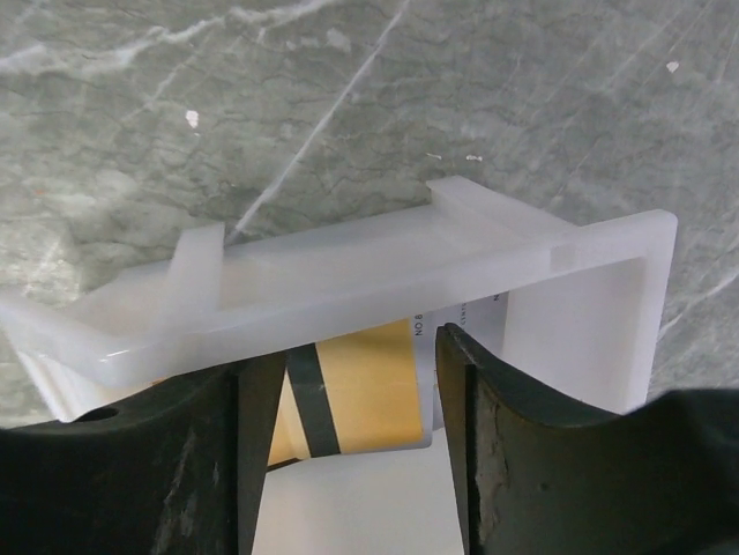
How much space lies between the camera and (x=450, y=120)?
0.561ft

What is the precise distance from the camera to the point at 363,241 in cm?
15.5

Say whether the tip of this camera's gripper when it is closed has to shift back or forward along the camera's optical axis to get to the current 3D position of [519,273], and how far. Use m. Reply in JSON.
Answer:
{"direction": "back", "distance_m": 0.038}

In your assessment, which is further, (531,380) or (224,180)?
(224,180)

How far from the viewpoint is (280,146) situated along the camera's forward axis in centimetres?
15.8

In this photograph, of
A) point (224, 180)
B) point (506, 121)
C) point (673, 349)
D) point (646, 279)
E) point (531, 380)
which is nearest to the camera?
point (531, 380)

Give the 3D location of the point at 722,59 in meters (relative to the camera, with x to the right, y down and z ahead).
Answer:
(0.148, -0.092, 0.194)

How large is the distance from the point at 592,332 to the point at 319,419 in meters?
0.101

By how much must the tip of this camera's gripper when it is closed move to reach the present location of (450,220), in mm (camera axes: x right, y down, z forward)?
(29, -36, 11)

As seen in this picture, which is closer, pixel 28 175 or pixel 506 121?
pixel 28 175

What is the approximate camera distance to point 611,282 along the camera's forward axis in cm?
13.5

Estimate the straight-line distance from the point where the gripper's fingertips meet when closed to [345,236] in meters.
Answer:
0.033

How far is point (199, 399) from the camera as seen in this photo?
85 millimetres

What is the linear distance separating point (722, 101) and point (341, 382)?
208 millimetres

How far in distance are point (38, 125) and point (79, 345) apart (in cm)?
8.2

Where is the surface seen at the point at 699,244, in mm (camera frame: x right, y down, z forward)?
(167, -15, 233)

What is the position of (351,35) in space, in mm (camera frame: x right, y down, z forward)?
(-9, -79, 150)

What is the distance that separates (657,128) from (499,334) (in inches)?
4.51

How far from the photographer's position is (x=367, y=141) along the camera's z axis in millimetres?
165

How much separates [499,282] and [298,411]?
0.306ft

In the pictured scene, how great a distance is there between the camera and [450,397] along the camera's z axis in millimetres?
120

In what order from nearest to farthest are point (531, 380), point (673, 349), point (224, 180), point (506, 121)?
1. point (531, 380)
2. point (224, 180)
3. point (506, 121)
4. point (673, 349)

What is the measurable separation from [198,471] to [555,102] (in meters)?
0.177

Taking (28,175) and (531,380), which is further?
(28,175)

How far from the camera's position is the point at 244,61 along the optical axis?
0.145 metres

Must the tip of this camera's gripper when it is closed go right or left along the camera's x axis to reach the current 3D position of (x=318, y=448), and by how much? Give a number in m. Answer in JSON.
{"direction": "left", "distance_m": 0.020}

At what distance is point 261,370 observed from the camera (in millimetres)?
120
